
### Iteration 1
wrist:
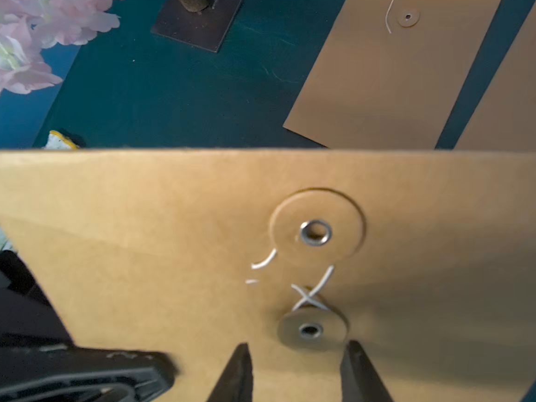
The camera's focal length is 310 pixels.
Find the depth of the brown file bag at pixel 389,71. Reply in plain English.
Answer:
The camera sees the brown file bag at pixel 389,71 at a depth of 13.8 inches.
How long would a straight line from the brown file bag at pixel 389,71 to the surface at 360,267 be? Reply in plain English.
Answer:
A string stretched from the brown file bag at pixel 389,71 to the surface at 360,267 would measure 13.1 inches.
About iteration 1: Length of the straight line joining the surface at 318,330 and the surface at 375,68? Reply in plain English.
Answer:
The surface at 375,68 lies at a distance from the surface at 318,330 of about 13.3 inches.

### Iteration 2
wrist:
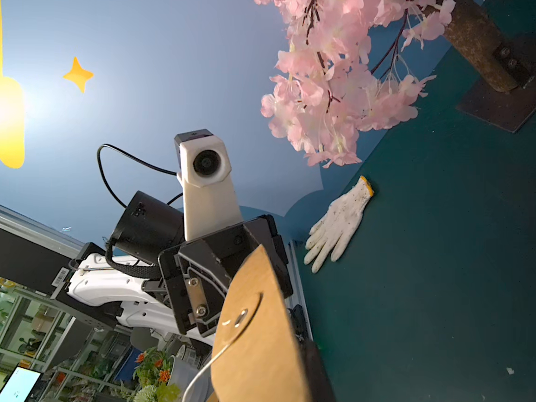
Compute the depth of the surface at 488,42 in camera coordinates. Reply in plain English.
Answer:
By my estimate, the surface at 488,42 is 16.0 inches from the camera.
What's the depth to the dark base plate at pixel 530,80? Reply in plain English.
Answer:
Relative to the camera, the dark base plate at pixel 530,80 sits at a depth of 16.8 inches.
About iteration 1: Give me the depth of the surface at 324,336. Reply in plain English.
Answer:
The picture puts the surface at 324,336 at a depth of 4.0 inches.
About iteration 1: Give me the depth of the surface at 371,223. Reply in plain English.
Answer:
The distance from the camera to the surface at 371,223 is 3.0 inches.
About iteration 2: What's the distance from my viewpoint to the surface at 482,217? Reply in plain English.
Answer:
The depth at the surface at 482,217 is 15.9 inches.
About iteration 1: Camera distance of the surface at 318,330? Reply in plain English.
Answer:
From where the picture was taken, the surface at 318,330 is about 3.9 inches away.
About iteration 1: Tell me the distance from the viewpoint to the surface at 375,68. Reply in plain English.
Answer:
The distance between the lens and the surface at 375,68 is 14.1 inches.
